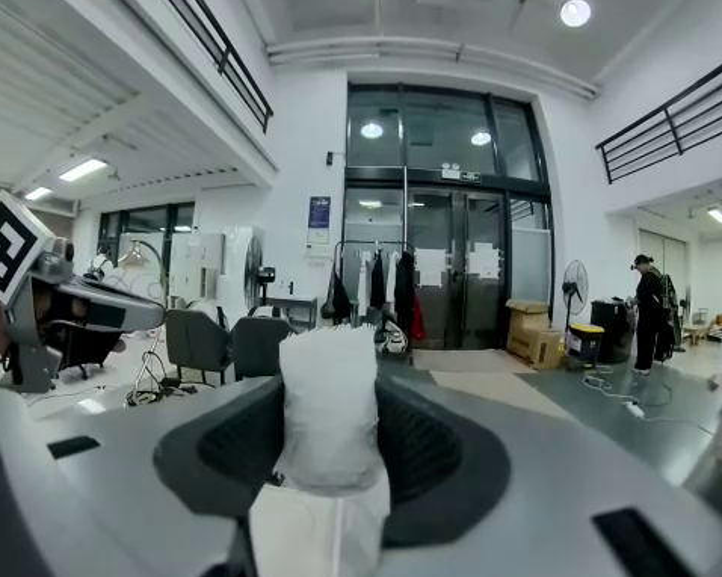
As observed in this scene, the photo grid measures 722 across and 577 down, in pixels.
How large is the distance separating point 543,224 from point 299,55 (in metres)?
4.840

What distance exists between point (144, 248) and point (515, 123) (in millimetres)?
5238

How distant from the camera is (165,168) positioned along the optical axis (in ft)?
7.956

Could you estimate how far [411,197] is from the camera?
3.175 meters

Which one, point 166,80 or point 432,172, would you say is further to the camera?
point 432,172

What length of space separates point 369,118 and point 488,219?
2.480 meters

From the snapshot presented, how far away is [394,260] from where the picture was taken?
2.692 metres

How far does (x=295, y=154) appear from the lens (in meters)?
2.847

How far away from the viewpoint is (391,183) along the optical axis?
315.1 centimetres

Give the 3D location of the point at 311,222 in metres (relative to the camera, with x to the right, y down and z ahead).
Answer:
(-0.649, -0.875, 2.911)

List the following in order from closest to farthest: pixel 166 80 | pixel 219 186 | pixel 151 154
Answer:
pixel 166 80, pixel 151 154, pixel 219 186

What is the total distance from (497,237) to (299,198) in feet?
9.788

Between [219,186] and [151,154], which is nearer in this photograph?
[151,154]

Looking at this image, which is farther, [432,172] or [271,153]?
[432,172]

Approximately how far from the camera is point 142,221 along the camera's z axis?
10.729 feet

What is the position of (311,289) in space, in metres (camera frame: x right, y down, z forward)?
(-0.645, 0.016, 2.965)

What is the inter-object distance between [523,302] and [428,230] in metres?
1.744

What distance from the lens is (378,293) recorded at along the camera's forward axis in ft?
9.051

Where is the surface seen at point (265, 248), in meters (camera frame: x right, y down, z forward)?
(-1.312, -0.539, 2.921)

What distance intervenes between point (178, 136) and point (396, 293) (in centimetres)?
314.0

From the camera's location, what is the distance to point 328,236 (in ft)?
9.601

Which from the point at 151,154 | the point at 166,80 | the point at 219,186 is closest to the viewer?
the point at 166,80

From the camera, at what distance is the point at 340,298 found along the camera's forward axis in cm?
289.4
